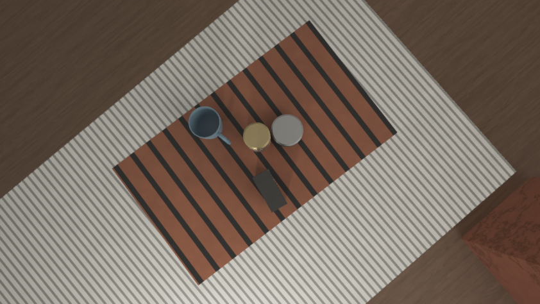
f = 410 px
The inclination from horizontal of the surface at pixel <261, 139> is 0 deg.
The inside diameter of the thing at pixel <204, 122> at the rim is 7 centimeters.
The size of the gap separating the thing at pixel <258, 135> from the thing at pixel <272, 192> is 5 centimeters.
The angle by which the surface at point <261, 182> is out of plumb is 90 deg.
